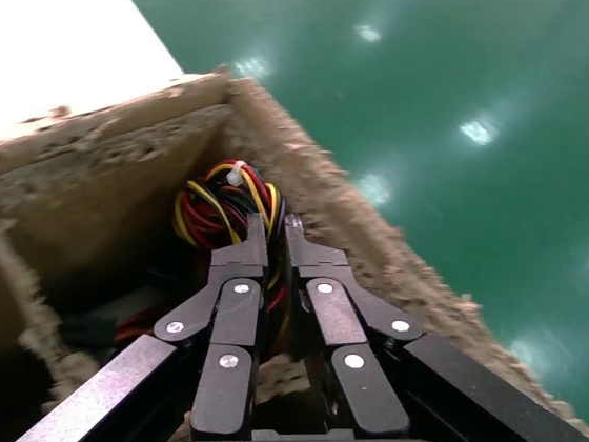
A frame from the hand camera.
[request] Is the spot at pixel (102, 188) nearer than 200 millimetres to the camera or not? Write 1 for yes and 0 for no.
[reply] 1
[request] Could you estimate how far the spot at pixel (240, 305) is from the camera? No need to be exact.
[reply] 108 millimetres
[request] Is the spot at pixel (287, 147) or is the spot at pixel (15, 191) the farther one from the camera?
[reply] the spot at pixel (287, 147)
